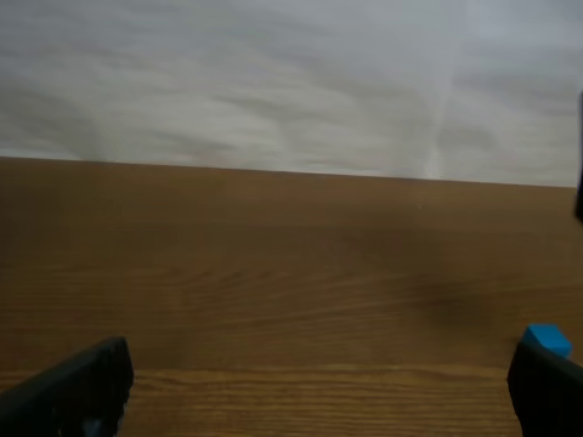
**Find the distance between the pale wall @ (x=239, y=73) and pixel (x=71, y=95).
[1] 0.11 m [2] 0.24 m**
2

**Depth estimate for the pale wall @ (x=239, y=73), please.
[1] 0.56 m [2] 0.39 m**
1

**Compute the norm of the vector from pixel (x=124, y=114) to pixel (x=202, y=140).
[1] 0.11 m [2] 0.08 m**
1

